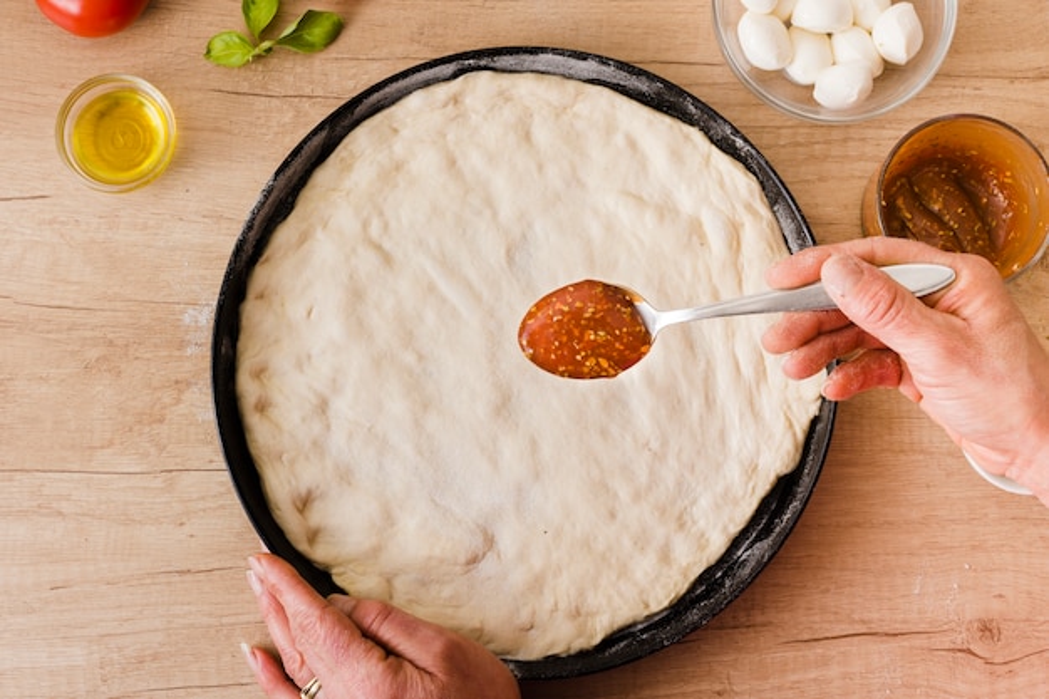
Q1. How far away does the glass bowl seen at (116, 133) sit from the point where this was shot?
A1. About 0.78 m

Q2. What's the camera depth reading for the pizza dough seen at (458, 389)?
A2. About 0.73 m

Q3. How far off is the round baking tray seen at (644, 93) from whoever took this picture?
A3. About 0.77 m

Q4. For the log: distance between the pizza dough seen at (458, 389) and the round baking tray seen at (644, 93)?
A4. About 0.19 m

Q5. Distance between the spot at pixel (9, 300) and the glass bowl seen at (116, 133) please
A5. About 0.11 m

